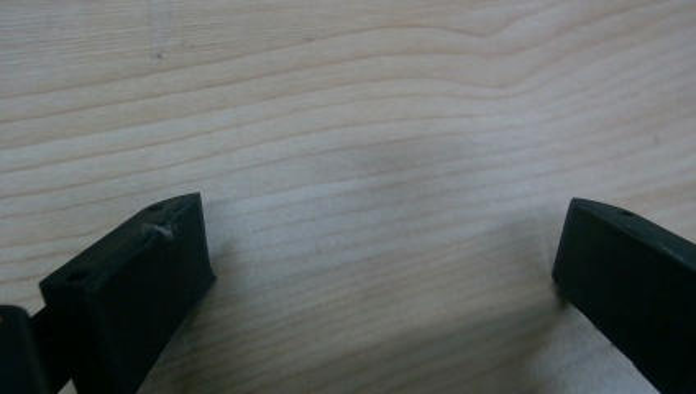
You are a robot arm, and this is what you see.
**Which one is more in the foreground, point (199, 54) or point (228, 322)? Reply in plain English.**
point (228, 322)

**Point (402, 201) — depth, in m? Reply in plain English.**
About 0.105 meters from the camera.

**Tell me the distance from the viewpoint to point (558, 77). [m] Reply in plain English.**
Estimated at 0.125 meters.

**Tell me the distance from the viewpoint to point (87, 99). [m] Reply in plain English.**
0.120 meters from the camera.

